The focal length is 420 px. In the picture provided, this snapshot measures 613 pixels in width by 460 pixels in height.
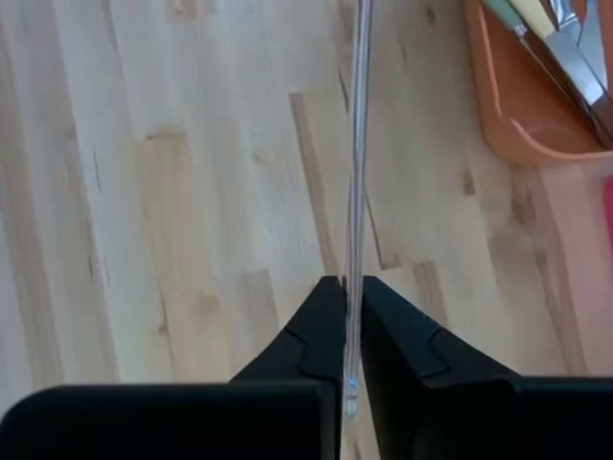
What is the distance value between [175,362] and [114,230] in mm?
116

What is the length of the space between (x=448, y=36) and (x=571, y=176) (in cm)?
15.1

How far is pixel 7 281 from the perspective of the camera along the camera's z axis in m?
0.34

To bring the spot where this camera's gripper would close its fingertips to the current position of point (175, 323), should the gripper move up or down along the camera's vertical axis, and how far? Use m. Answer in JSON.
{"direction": "down", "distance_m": 0.057}

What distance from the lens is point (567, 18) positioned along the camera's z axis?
0.931 feet

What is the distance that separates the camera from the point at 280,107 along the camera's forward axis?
338mm

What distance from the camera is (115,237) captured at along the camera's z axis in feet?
1.11

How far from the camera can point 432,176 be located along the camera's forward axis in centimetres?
33.1

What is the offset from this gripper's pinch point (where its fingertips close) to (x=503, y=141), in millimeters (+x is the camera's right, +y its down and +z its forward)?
(126, -81, 179)

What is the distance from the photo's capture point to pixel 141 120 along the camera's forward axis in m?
0.34

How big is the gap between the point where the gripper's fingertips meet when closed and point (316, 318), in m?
0.03

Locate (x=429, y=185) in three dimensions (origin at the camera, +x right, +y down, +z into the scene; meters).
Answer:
(0.099, -0.035, 0.331)

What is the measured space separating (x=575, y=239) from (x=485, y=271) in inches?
3.02

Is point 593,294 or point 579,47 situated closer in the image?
point 579,47

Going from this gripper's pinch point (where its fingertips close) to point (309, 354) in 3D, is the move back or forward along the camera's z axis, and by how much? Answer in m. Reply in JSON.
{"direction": "back", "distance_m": 0.043}

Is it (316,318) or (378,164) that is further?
(378,164)

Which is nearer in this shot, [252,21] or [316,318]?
[316,318]

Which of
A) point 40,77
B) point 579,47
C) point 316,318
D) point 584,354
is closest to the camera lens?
point 316,318

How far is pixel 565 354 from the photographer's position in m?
0.32

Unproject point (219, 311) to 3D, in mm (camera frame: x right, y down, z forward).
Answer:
(-69, 64, 333)

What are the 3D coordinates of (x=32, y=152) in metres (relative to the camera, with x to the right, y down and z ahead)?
(-0.224, -0.063, 0.344)

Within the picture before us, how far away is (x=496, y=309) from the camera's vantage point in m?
0.33

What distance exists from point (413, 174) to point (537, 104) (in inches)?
4.50

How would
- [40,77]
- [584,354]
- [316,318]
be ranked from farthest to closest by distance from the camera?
[40,77], [584,354], [316,318]

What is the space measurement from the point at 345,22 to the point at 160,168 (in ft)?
0.63

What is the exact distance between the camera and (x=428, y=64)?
13.20 inches

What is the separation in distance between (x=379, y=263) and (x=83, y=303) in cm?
23.9
